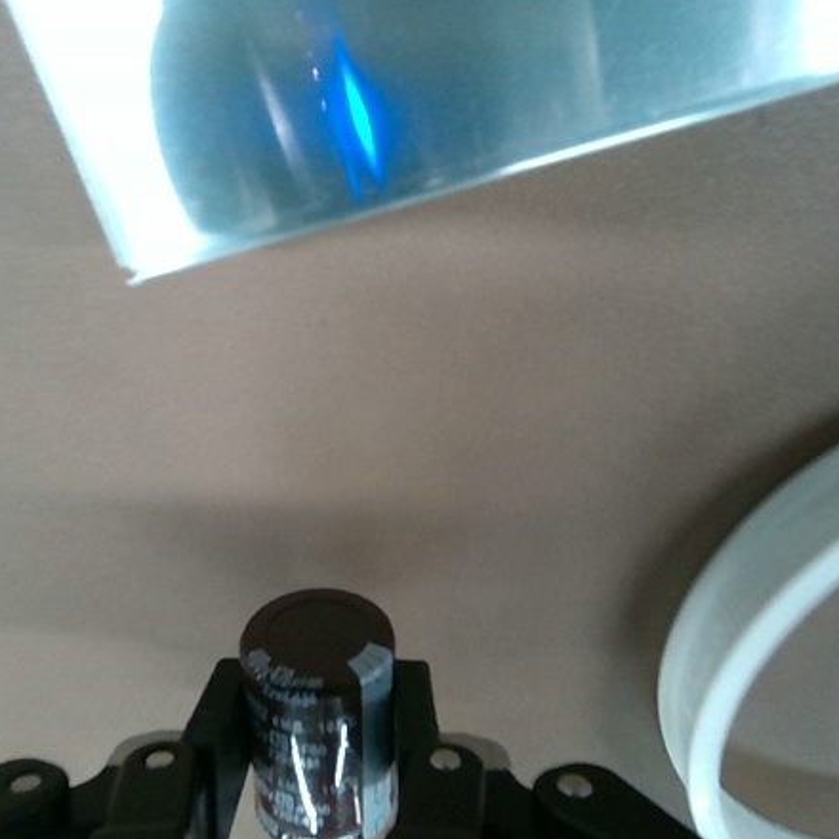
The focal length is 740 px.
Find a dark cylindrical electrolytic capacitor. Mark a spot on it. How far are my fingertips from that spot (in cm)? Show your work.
Where the fingertips would meet: pixel (320, 728), depth ≈ 16.4 cm
Dark cylindrical electrolytic capacitor: pixel (315, 651), depth ≈ 13.8 cm
Ahead = object depth - fingertip depth = 13.8 - 16.4 = -2.6 cm
Right of the fingertips ≈ 0.1 cm
Down from the fingertips ≈ -2.4 cm
Distance = sqrt(ahead^2 + right^2 + down^2) = sqrt((-2.6)^2 + 0.1^2 + (-2.4)^2) = 3.5 cm
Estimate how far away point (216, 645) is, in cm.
19.0
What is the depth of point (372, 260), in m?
0.145
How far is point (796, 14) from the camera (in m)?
0.093
